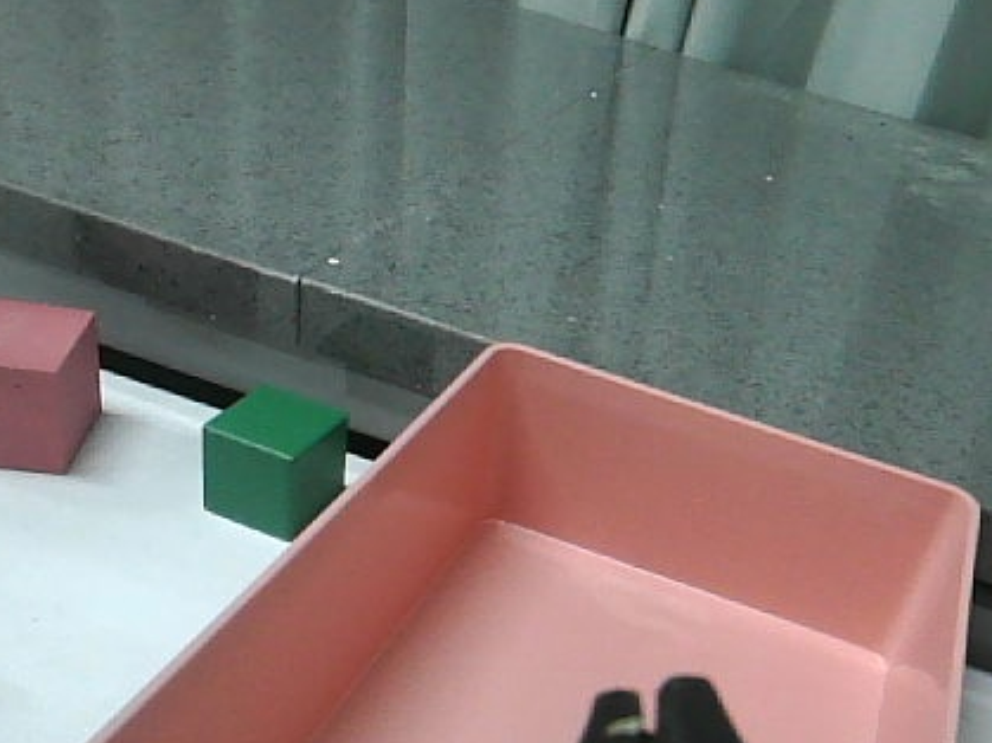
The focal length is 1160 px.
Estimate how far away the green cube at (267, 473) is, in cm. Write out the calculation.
Real span ~ 6.8 cm
Edges: (250, 527), (294, 394)
Apparent span = sqrt((294 - 250)**2 + (527 - 394)**2) = 140 px
Depth = focal length * real span / apparent span = 1160 * 6.8 / 140 = 56.3 cm
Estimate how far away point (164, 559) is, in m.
0.541
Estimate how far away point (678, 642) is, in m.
0.551
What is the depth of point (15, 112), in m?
0.680
